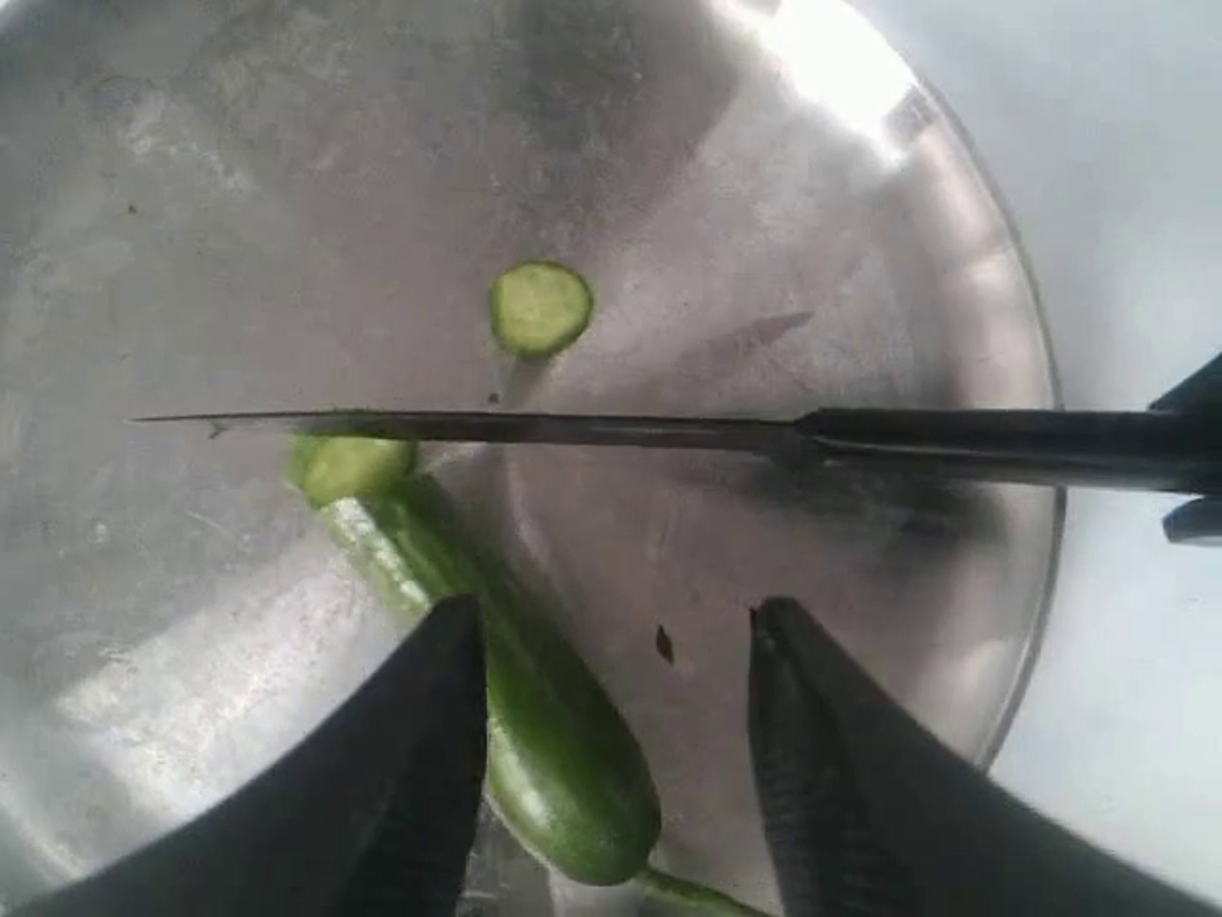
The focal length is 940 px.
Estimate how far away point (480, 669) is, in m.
0.113
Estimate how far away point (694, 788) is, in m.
0.210
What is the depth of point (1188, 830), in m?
0.232
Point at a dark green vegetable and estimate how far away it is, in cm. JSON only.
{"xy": [545, 717], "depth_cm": 17.3}
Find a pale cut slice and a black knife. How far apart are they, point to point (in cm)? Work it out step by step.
Pale cut slice: at (541, 304), depth ≈ 21.0 cm
Black knife: at (518, 428), depth ≈ 20.9 cm
Difference in the image plane ≈ 2.8 cm
Depth difference = 21.0 - 20.9 = 0.1 cm
Total distance = sqrt(difference in the image plane^2 + depth difference^2) = sqrt(2.8^2 + 0.1^2) = 2.8 cm
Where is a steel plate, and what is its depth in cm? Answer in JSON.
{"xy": [898, 211], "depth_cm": 22.9}
